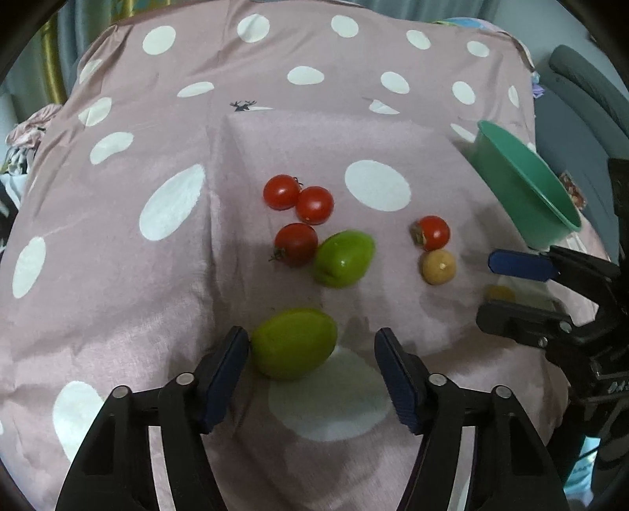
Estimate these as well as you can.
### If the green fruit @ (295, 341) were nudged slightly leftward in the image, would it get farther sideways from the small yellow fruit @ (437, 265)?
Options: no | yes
yes

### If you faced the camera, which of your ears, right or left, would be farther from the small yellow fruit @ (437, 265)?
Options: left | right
right

